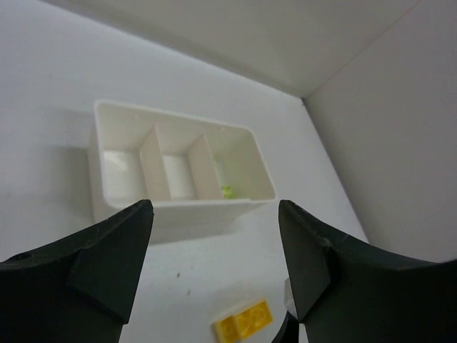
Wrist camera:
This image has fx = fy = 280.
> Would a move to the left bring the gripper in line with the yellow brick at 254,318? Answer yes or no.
No
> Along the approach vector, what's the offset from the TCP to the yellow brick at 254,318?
About 0.2 in.
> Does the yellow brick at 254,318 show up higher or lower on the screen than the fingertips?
Lower.
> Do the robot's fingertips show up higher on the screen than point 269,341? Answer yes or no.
Yes.
